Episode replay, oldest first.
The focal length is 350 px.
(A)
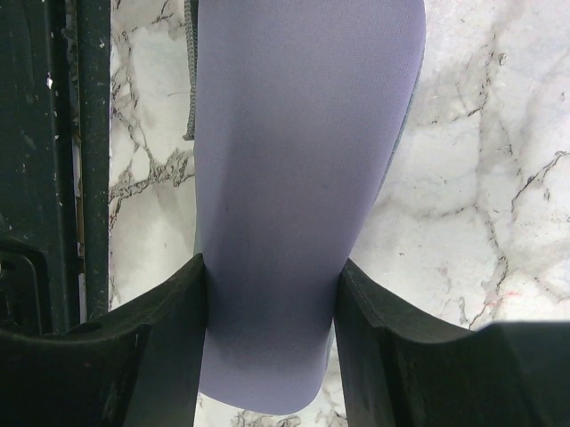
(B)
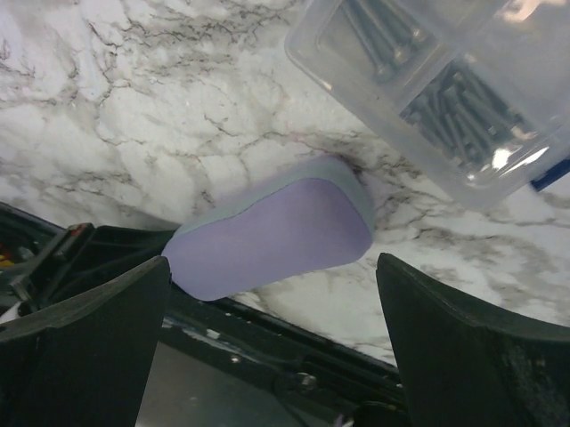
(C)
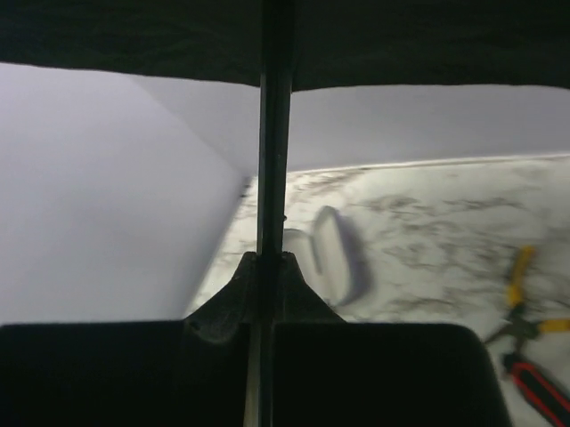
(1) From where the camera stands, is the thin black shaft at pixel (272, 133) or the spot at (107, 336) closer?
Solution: the spot at (107, 336)
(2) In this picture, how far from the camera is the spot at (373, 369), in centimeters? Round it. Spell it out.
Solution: three centimetres
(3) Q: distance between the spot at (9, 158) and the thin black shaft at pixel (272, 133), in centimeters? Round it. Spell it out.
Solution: sixty-five centimetres
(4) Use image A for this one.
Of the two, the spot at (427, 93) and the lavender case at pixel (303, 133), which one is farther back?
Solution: the spot at (427, 93)
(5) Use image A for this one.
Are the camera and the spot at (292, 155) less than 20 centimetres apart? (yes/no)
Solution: yes
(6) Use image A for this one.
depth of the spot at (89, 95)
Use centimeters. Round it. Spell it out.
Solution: eighteen centimetres
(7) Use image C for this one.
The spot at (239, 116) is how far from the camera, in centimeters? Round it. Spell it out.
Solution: seventy-one centimetres
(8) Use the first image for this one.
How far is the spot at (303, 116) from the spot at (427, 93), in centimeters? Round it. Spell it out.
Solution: seven centimetres
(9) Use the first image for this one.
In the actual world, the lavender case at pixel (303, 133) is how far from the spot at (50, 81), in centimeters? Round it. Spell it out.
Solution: fourteen centimetres
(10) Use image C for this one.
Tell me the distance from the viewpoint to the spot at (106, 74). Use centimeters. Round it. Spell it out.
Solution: sixty-eight centimetres
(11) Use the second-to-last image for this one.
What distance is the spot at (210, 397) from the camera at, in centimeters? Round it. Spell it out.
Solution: fifty-three centimetres
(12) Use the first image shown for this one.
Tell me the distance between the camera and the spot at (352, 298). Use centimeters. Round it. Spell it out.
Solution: ten centimetres
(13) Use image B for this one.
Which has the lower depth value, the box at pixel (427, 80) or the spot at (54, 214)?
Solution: the box at pixel (427, 80)
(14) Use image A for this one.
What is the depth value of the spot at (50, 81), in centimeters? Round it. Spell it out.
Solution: seventeen centimetres
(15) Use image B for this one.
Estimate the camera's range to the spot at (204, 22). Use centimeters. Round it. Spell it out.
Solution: twenty-three centimetres
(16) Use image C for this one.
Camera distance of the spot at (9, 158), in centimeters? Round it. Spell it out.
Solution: fifty-seven centimetres
